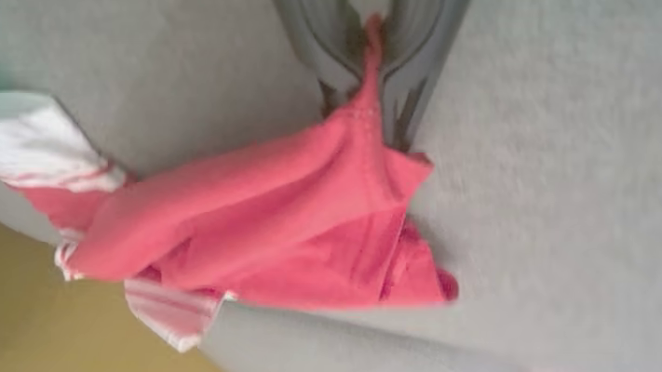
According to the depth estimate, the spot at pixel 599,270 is 20 cm from the camera.
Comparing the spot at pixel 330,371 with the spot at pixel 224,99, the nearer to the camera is the spot at pixel 224,99.
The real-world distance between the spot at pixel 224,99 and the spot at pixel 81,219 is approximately 24 cm.
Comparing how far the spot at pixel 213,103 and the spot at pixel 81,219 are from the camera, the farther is the spot at pixel 81,219.
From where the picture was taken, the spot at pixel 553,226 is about 19 cm away.
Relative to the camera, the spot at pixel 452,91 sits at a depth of 16 cm.
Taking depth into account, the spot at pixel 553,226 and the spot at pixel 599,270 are 4 cm apart.
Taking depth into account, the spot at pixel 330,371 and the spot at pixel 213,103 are 51 cm apart.
